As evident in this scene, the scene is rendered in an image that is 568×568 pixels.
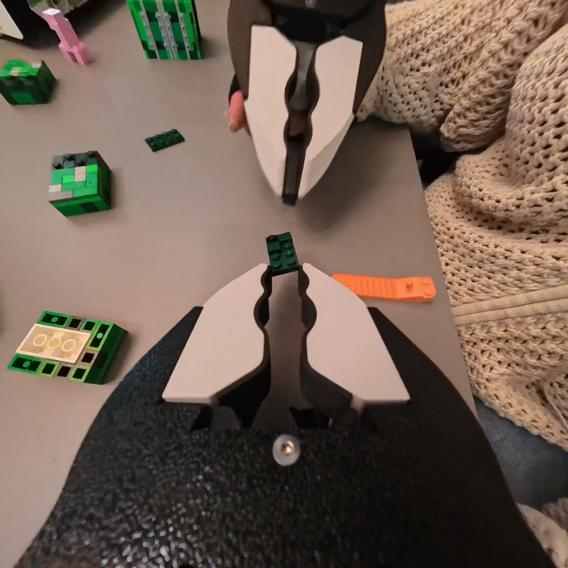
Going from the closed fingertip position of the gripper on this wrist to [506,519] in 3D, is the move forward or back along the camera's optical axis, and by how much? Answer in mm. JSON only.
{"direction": "back", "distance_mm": 100}

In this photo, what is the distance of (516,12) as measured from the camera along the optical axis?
0.182 metres

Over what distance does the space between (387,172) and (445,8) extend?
0.132m

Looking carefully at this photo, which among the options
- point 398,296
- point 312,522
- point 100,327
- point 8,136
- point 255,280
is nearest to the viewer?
point 312,522

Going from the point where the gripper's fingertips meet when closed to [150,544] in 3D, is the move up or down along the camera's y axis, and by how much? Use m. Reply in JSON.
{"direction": "down", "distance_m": 0.051}

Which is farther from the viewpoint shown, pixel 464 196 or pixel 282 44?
pixel 464 196

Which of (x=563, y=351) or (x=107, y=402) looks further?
(x=563, y=351)

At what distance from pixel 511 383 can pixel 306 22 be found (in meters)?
0.303

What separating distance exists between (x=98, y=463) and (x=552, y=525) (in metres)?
0.203

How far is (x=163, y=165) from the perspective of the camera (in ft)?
0.708

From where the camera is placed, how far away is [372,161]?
0.782 ft

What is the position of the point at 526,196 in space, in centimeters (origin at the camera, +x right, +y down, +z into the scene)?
(16.7, -6.1, 16.5)

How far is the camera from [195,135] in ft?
0.779

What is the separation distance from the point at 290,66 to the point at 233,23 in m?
0.039

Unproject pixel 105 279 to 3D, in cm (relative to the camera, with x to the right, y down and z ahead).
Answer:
(-12.3, -0.3, 16.4)

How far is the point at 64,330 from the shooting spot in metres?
0.131

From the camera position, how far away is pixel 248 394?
70mm

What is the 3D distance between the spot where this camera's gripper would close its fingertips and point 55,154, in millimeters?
239

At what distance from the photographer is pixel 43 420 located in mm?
126

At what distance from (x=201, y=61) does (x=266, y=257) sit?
301 mm

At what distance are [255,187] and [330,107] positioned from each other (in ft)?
0.303

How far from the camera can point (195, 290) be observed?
0.165 m

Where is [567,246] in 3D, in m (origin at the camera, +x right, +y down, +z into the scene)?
(0.177, -0.024, 0.149)

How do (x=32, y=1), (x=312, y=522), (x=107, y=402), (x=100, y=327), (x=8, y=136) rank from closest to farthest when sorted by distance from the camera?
(x=312, y=522) < (x=107, y=402) < (x=100, y=327) < (x=8, y=136) < (x=32, y=1)

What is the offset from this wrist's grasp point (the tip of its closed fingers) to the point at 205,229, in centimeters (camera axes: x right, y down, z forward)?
(-6.2, -3.4, 4.4)

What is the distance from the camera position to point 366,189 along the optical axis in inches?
8.67

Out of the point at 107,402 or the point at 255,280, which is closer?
the point at 107,402
